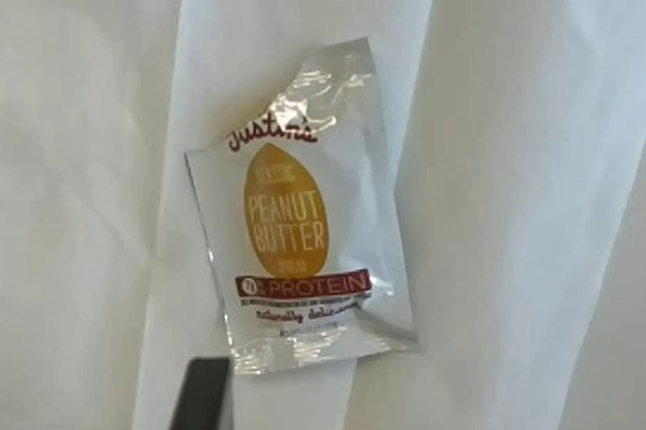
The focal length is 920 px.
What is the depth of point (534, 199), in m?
0.309
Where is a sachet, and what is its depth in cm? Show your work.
Pixel: (306, 318)
Endpoints: (277, 93), (326, 363)
Apparent size = √((326 - 277)² + (363 - 93)²) = 274 px
True size ≈ 9.9 cm
Distance from the camera = focal length · true size / apparent size = 920 · 9.9 / 274 = 33.2 cm
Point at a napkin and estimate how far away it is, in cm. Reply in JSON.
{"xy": [530, 130], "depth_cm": 30.1}
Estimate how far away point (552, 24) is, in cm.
28.7
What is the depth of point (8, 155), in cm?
32.9
